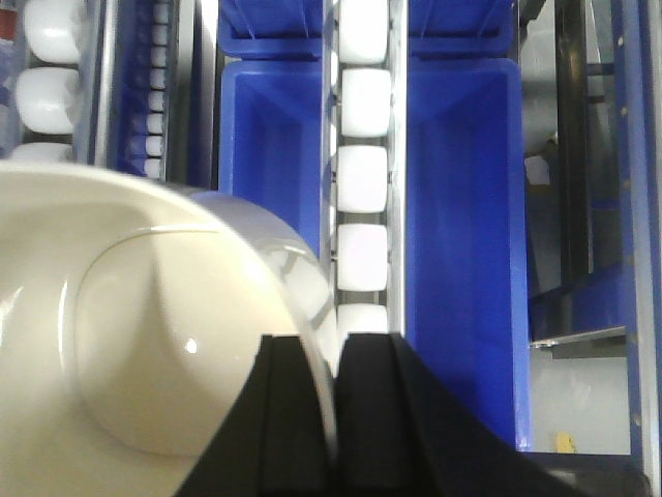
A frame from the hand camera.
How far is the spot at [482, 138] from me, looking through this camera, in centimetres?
68.4 centimetres.

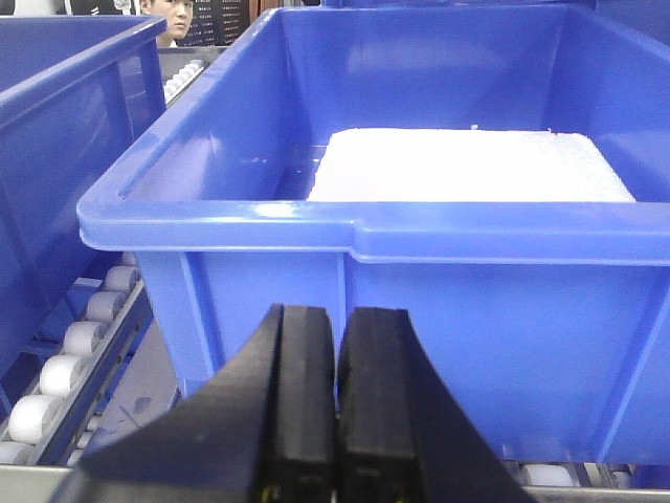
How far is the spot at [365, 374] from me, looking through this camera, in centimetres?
8.9 centimetres.

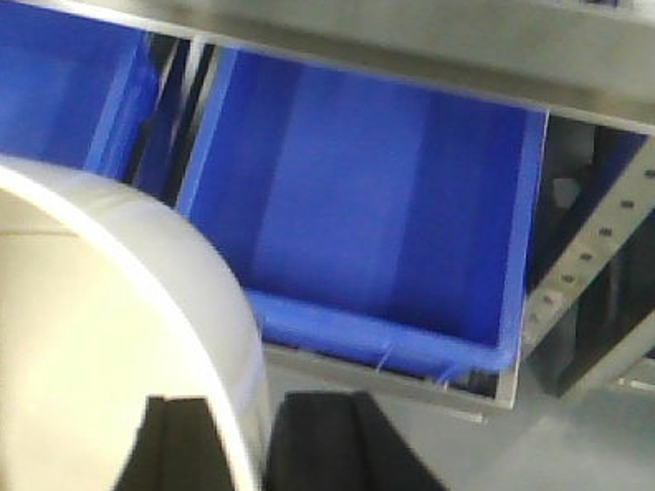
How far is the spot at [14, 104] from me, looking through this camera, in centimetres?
89.1 centimetres.

